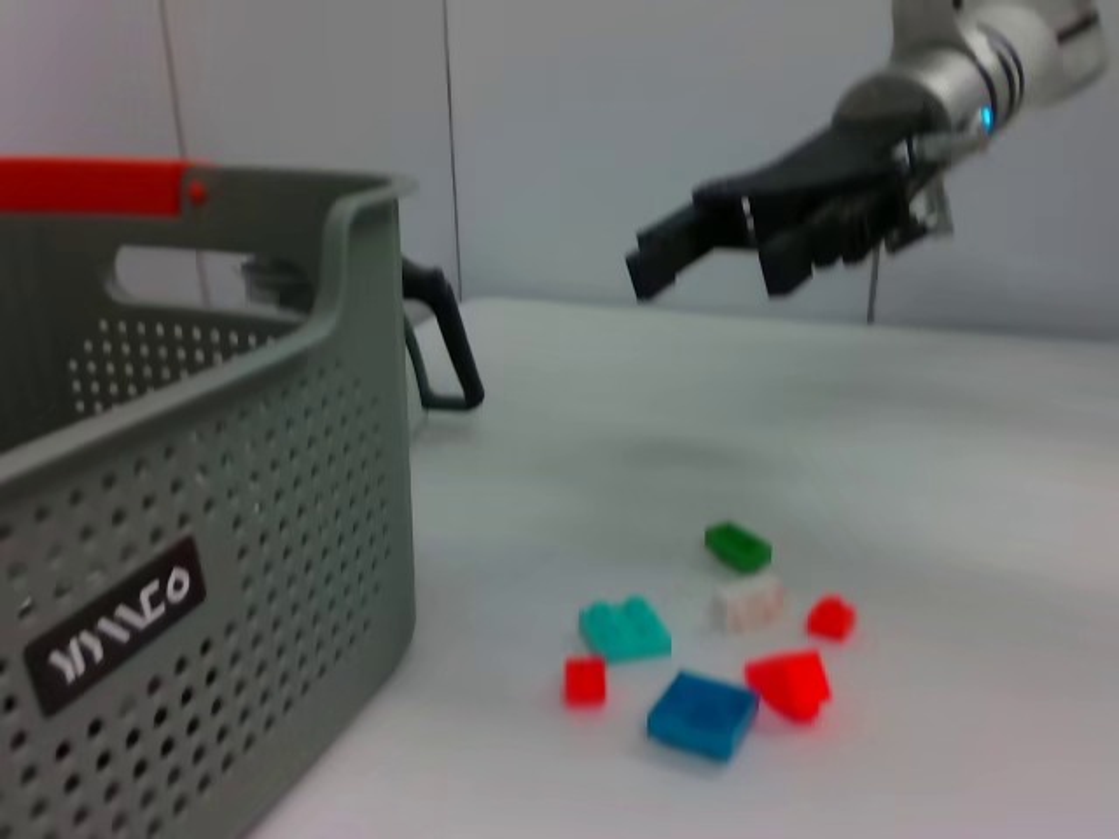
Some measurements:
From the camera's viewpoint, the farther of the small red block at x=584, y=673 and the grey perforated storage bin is the small red block.
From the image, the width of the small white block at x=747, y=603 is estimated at 0.8 in.
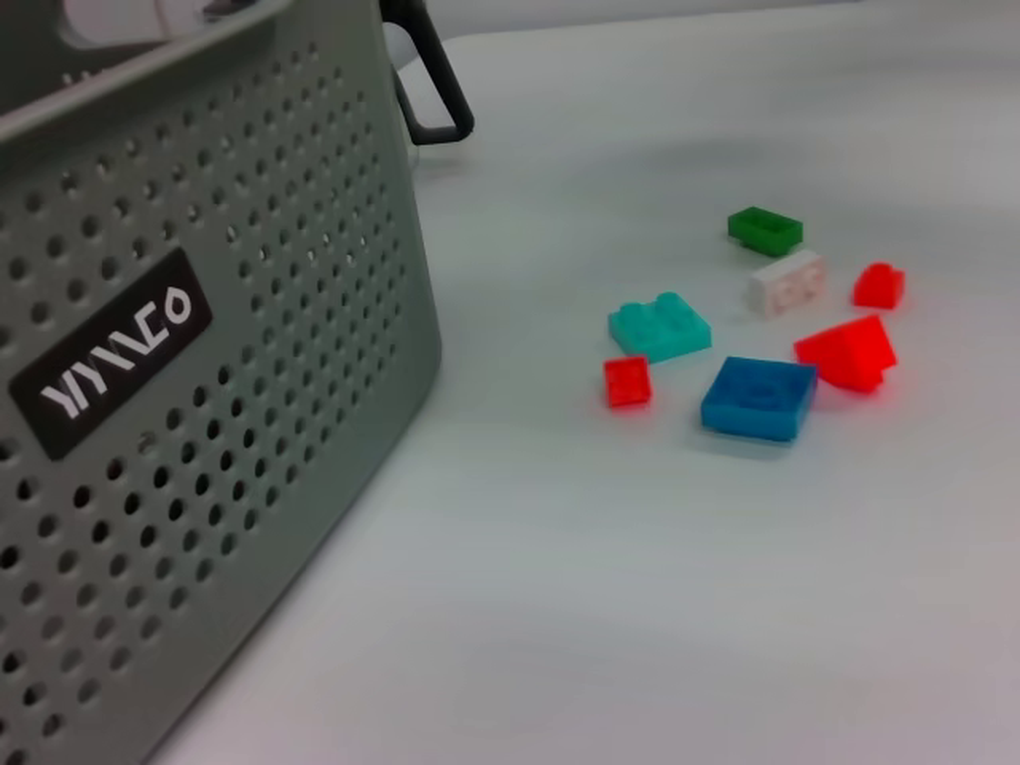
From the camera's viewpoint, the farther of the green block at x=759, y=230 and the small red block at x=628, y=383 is the green block.
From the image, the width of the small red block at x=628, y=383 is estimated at 0.6 in.
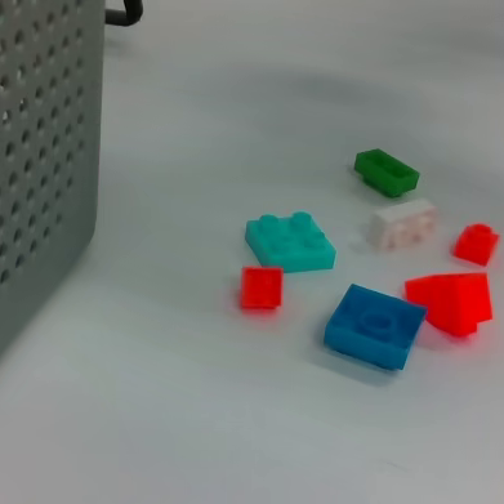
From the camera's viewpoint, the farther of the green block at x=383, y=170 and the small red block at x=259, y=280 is the green block.
